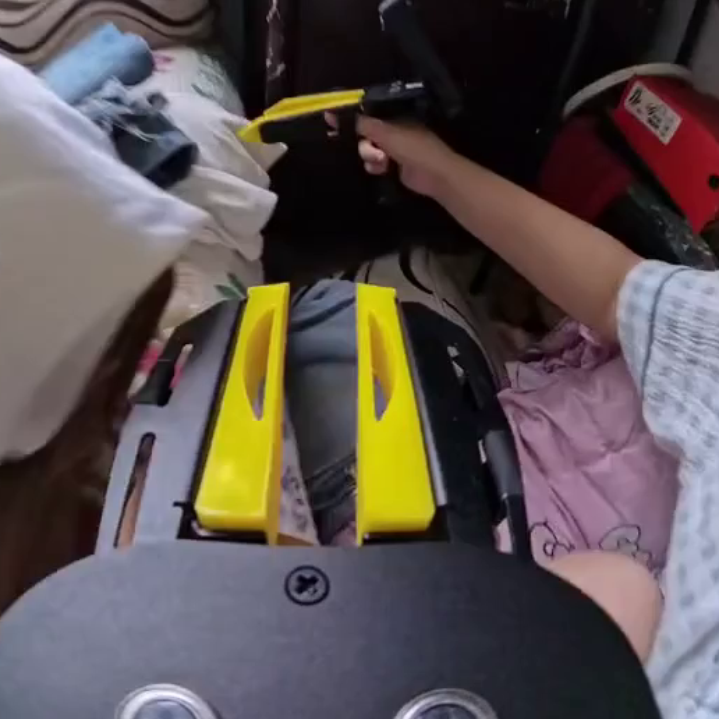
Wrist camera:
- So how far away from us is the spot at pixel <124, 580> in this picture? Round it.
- Somewhere near 5 centimeters.
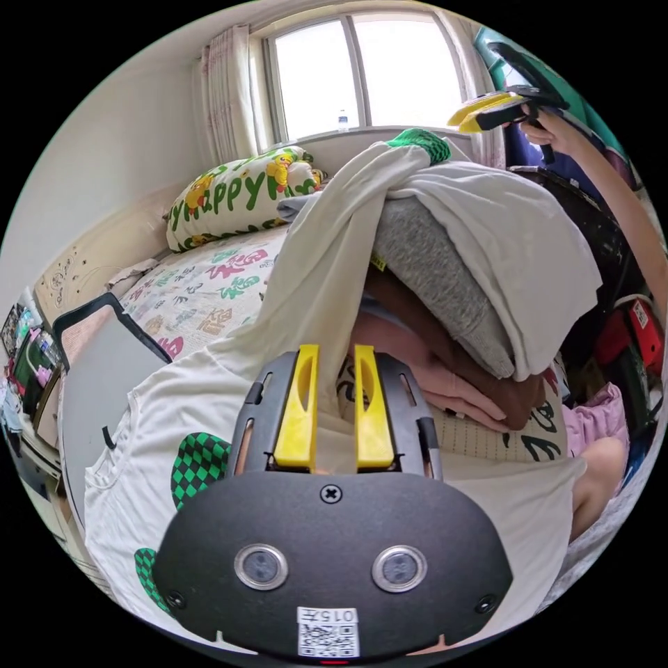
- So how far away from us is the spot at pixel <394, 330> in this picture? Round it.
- Somewhere near 20 centimeters.
